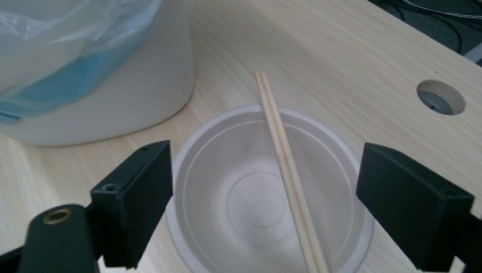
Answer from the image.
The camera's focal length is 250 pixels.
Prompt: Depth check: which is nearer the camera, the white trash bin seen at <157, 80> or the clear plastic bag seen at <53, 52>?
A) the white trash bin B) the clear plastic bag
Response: B) the clear plastic bag

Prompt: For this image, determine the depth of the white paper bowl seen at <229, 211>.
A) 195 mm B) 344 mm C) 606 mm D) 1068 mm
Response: A) 195 mm

